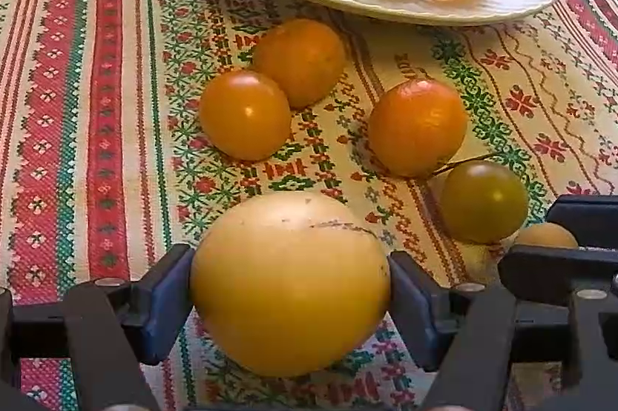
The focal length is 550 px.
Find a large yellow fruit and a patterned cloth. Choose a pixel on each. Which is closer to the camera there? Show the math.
Large yellow fruit: at (290, 285), depth ≈ 12.2 cm
Patterned cloth: at (10, 70), depth ≈ 24.0 cm
Depths: 12.2 < 24.0
Closer to the camera: large yellow fruit
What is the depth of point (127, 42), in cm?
26.0
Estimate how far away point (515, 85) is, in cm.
25.2
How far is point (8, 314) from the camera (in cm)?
8.4
